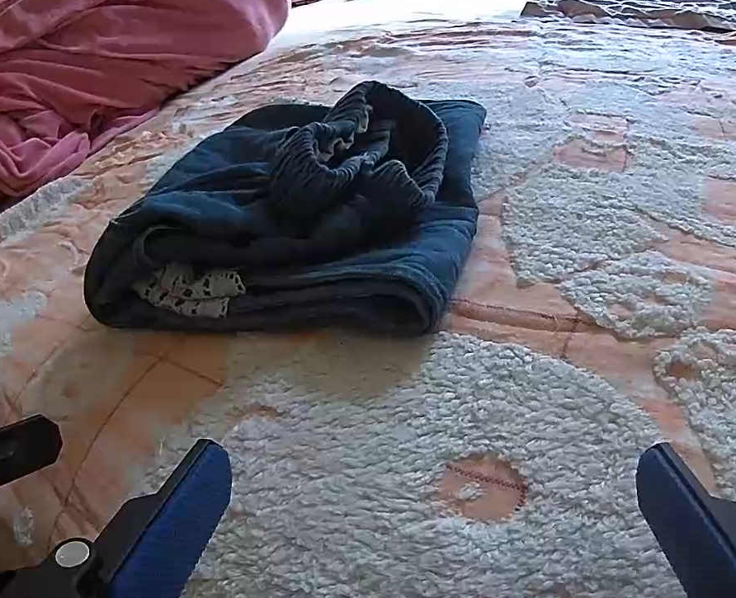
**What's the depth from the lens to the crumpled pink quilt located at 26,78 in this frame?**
About 0.615 m from the camera.

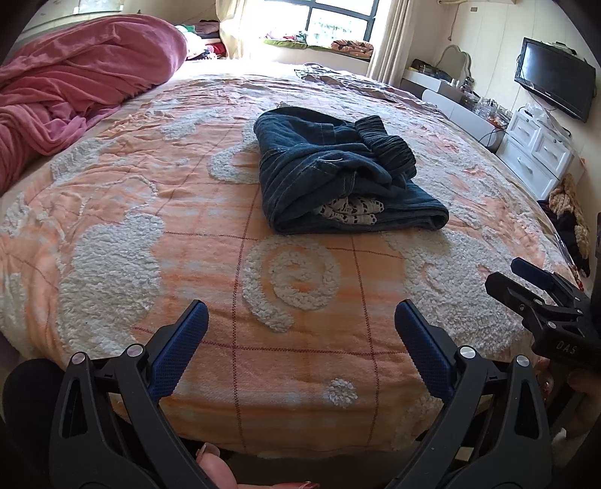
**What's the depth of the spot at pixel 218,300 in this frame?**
About 0.125 m from the camera.

